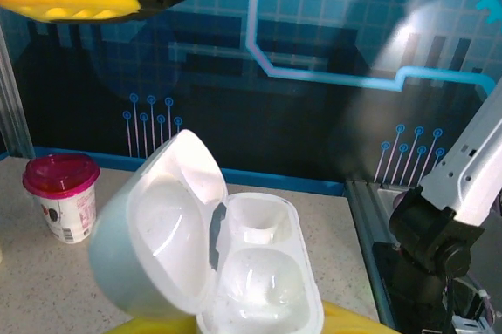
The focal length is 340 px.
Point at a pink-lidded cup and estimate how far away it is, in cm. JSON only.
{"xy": [60, 196], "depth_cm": 43.4}
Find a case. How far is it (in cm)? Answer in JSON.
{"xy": [254, 297], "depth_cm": 6.4}
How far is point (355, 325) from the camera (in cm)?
6.9
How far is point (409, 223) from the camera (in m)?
0.391
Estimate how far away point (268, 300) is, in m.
0.064
